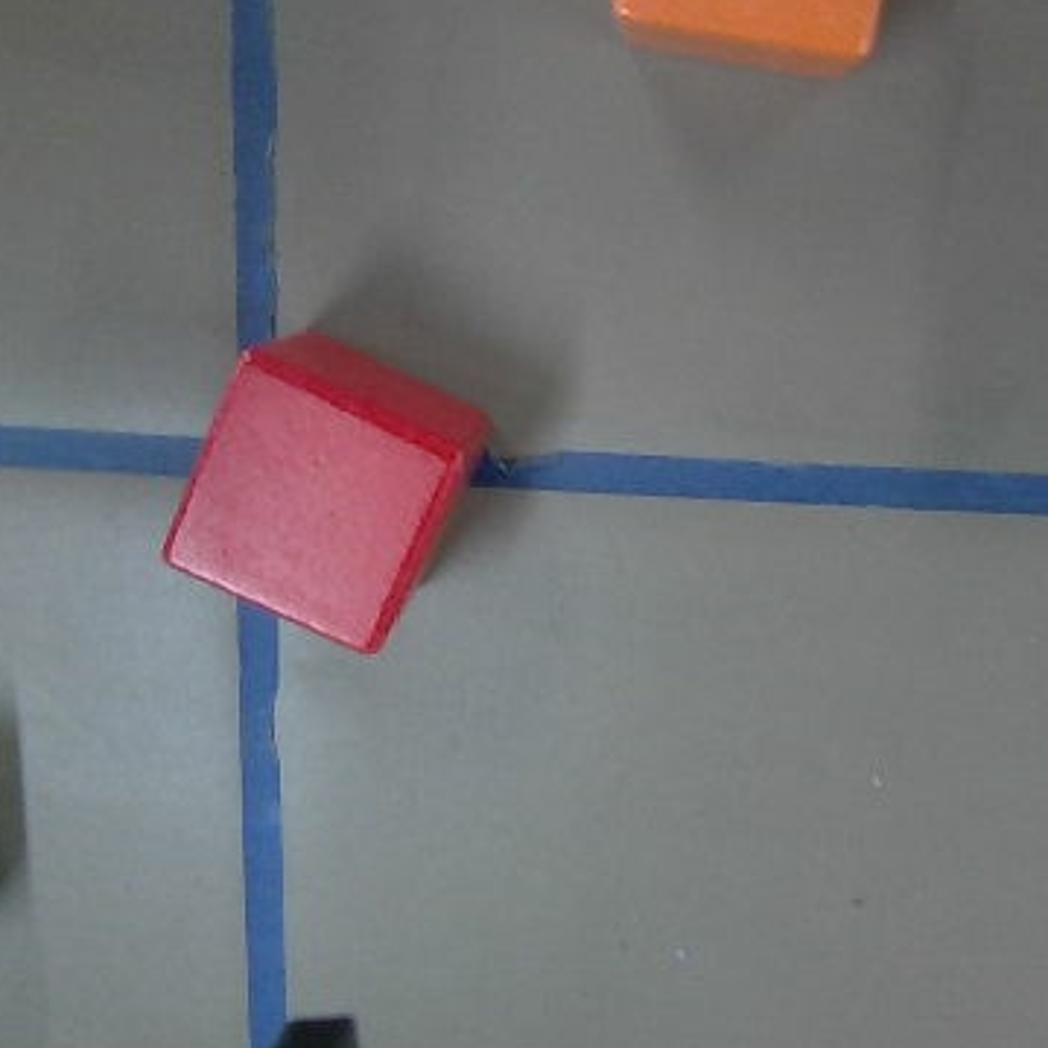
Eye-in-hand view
Could you tell me the width of the red block at 337,462?
A. 2.3 centimetres
B. 5.0 centimetres
=> B. 5.0 centimetres
What's the depth of the red block at 337,462 in this frame?
A. 48.8 centimetres
B. 27.5 centimetres
C. 86.5 centimetres
=> B. 27.5 centimetres
